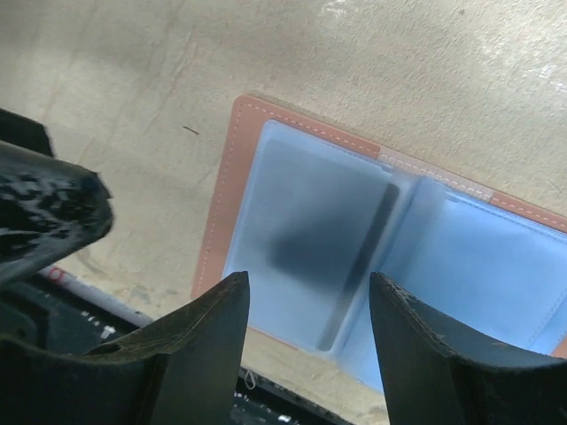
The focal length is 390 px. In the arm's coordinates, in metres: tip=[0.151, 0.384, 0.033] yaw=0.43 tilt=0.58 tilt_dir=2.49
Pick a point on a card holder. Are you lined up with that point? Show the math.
Card holder: pixel (332, 210)
Going straight down, the gripper lands at: (318, 270)
Offset right in the picture ≈ 0.006 m
Offset up in the picture ≈ 0.027 m
Picture right, in the arm's axes = (cos(yaw), sin(yaw)) = (cos(0.43), sin(0.43)) = (0.909, 0.417)
Picture up, in the arm's axes = (-sin(yaw), cos(yaw)) = (-0.417, 0.909)
Move = offset right * picture right + offset up * picture up = 0.006 * (0.909, 0.417) + 0.027 * (-0.417, 0.909) = (-0.006, 0.027) m
Goal = tip + move = (0.151, 0.384) + (-0.006, 0.027) = (0.145, 0.411) m
Length of the move = sqrt((-0.006)^2 + 0.027^2) = 0.028 m
Lined up (within 0.02 m)? 0.028 >= 0.02, so no
